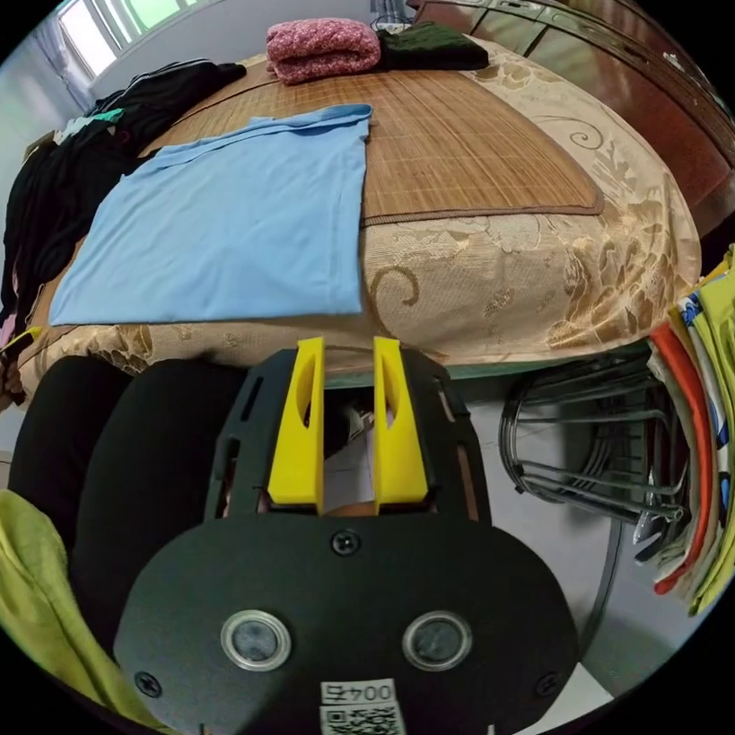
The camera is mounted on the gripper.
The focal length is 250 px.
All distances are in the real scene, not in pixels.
The estimated distance from the spot at pixel (387, 287) to the spot at pixel (400, 486) is 20.8 cm.
Depth-wise, of the spot at pixel (508, 272) and the spot at pixel (400, 486), the nearer is the spot at pixel (400, 486).
The camera sees the spot at pixel (336, 275) at a depth of 21.8 cm.
Along the camera's viewing axis, the spot at pixel (506, 272) is 23.4 cm out.
Between the spot at pixel (336, 275) and the spot at pixel (506, 272), the distance is 18.1 cm.
